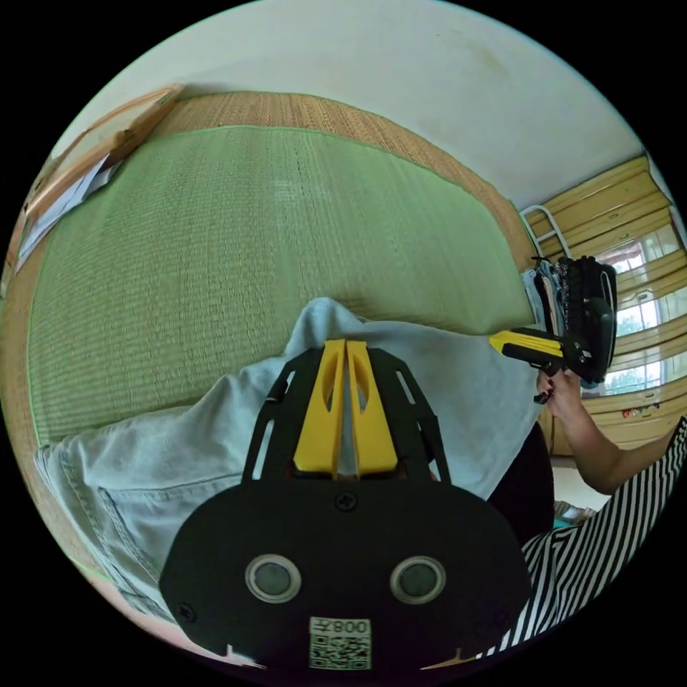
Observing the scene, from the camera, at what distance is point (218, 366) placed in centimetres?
17.6

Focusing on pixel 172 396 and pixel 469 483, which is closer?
pixel 172 396

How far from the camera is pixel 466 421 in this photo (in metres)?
0.304

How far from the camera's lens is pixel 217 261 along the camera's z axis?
192mm

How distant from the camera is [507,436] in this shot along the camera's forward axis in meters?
0.363

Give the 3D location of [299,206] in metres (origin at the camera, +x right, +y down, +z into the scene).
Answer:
(-0.070, -0.212, 0.250)

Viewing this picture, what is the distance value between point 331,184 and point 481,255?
45.6 cm

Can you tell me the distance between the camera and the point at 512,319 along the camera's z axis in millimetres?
491

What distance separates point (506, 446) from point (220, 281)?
62.2cm

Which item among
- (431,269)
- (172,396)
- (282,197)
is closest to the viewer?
(172,396)

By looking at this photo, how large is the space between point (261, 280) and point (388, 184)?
0.364 m

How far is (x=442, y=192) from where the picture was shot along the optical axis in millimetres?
453

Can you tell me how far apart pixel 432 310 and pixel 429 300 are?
0.017 m

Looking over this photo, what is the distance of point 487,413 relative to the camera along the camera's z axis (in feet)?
1.098

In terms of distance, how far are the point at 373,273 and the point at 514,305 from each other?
1.856 ft

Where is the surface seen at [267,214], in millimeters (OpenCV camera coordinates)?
(-109, -185, 226)

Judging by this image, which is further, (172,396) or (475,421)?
(475,421)

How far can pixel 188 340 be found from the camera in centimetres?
16.7

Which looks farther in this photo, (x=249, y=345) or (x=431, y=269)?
(x=431, y=269)

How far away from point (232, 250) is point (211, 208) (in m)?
0.084

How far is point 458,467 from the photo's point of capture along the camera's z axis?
0.282 metres

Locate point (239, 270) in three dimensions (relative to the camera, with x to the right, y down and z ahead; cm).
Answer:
(-12.4, -9.2, 20.2)

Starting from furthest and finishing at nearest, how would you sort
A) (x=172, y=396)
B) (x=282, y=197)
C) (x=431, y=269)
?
(x=431, y=269) > (x=282, y=197) > (x=172, y=396)
